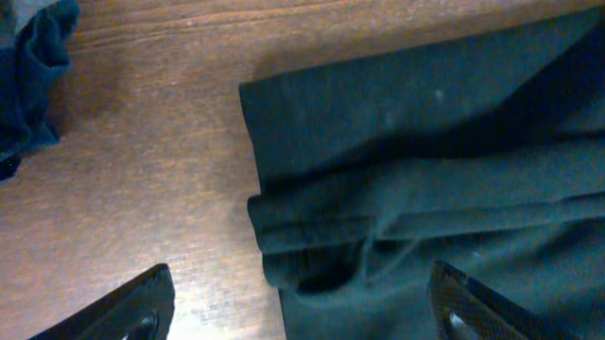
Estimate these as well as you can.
**Question:** What depth would a depth sensor at the camera report for pixel (196, 27)? Reply in plain English.
**Answer:** Approximately 136 mm.

**Question:** Can you tell how far pixel (407, 264) is from the camera? Reply in plain English.
**Answer:** It's roughly 134 mm from the lens.

**Question:** pixel (587, 242) vs pixel (444, 287), which is further away
Reply in plain English.
**Answer:** Pixel (587, 242), by depth.

